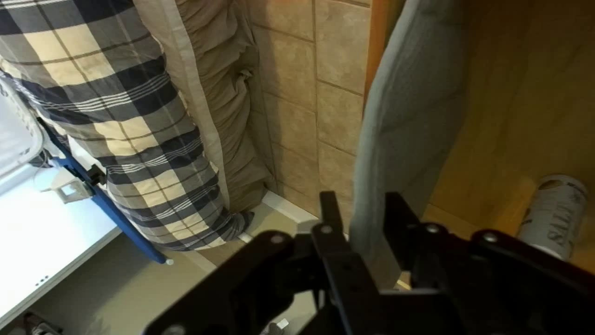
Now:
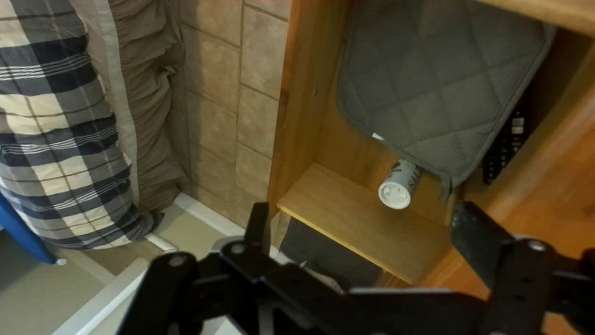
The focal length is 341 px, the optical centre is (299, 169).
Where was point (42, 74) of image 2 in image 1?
[129, 100]
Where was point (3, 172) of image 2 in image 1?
[112, 189]
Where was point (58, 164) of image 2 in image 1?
[154, 178]
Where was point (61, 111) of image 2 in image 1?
[150, 132]
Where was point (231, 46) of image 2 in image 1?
[304, 41]
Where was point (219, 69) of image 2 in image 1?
[294, 66]
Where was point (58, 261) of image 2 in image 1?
[167, 261]
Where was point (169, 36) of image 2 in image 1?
[242, 40]
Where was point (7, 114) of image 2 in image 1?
[106, 139]
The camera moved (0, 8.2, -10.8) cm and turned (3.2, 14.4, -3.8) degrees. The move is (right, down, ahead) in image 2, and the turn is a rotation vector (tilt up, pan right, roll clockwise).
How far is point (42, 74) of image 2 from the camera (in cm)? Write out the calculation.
Match in image 1: (129, 100)
Lens distortion: small
With the camera's turn undone = (129, 100) rotated by (-3.2, -14.4, 3.8) degrees = (12, 93)
Parallax in x = 12 - 42 = -30 px
Pixels from centre = 12 - 299 = -287 px
Depth = (focal length * move right - pixels from centre * move ahead) / parallax = (341 * 0 - (-287) * (-10.8)) / (-30) = (0 - 3099.6) / (-30) = -3099.6 / (-30) = 103.3 cm
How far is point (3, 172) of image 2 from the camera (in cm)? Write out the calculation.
Match in image 1: (112, 189)
Lens distortion: small
With the camera's turn undone = (112, 189) rotated by (-3.2, -14.4, 3.8) degrees = (-24, 196)
Parallax in x = -24 - 3 = -27 px
Pixels from centre = -24 - 299 = -323 px
Depth = (focal length * move right - pixels from centre * move ahead) / parallax = (341 * 0 - (-323) * (-10.8)) / (-27) = (0 - 3488.4) / (-27) = -3488.4 / (-27) = 129.2 cm
